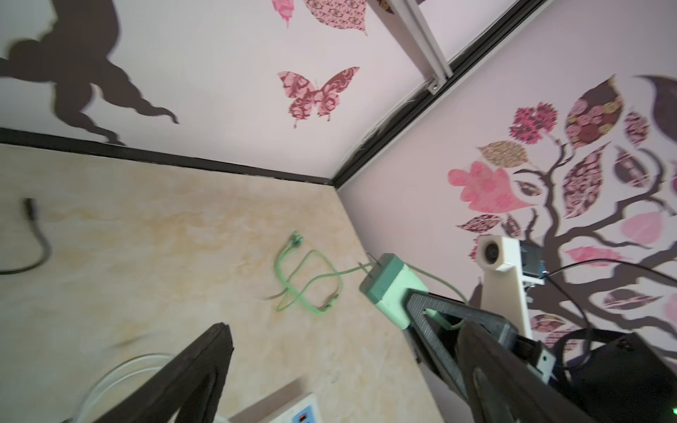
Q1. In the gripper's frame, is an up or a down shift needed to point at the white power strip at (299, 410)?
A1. Down.

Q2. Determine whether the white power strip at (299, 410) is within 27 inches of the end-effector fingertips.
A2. Yes.

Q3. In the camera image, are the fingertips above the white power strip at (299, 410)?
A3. Yes.

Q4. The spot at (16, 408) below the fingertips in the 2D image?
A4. Yes.

